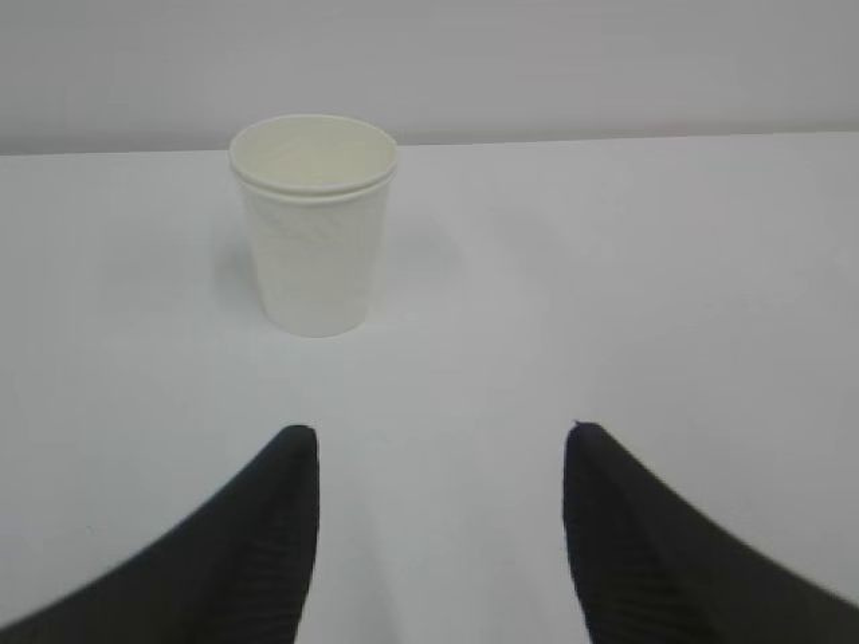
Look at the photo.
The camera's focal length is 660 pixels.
Q1. Jaw opening for the paper cup? A rough figure will do.
A1. 58 mm

Q2. depth of the paper cup
A rough figure will do.
A2. 266 mm

Q3. How long is the paper cup? A rough figure will do.
A3. 100 mm

